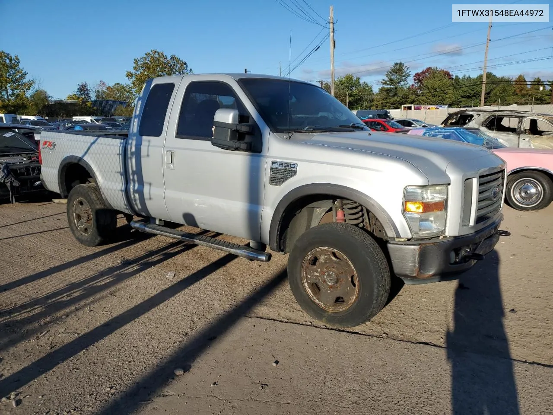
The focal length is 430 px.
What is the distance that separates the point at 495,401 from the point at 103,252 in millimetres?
4770

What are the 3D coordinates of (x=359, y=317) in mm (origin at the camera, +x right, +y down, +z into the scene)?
(660, 869, 3449)

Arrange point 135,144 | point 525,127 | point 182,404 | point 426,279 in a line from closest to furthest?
point 182,404 → point 426,279 → point 135,144 → point 525,127

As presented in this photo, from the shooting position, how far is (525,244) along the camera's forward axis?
6.12 metres

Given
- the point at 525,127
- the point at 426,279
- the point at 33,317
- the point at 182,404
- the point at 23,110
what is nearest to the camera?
the point at 182,404

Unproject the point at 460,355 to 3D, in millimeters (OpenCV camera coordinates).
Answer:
(1381, 1106, 3260)

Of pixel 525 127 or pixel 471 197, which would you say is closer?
pixel 471 197

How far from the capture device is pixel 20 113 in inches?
1891

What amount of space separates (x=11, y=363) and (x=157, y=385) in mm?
1170

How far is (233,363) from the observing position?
318 cm

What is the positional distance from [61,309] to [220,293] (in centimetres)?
148

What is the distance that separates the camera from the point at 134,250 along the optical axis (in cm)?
584

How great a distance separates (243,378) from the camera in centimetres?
301

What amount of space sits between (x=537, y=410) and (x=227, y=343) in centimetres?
214

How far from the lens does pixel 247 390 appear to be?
2881 mm

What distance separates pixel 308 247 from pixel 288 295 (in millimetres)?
958

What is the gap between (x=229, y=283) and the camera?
4738 millimetres

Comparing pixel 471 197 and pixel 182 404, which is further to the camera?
pixel 471 197

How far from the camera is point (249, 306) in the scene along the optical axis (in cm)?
416

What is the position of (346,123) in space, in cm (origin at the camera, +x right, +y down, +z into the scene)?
(74, -88, 459)

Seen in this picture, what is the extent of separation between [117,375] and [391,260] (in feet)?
6.97

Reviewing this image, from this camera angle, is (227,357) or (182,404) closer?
(182,404)

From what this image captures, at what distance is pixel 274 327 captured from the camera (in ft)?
12.2
